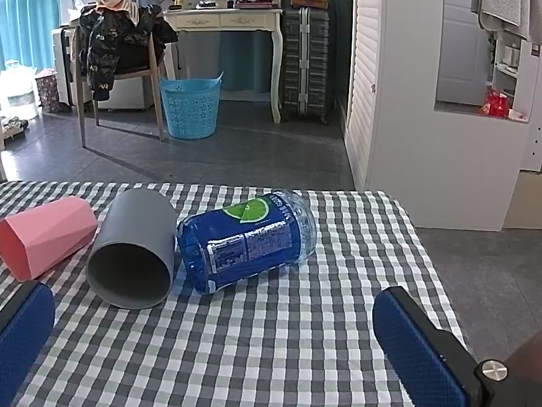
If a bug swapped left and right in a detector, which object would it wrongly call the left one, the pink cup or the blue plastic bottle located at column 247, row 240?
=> the blue plastic bottle
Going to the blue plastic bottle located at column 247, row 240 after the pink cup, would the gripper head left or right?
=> right
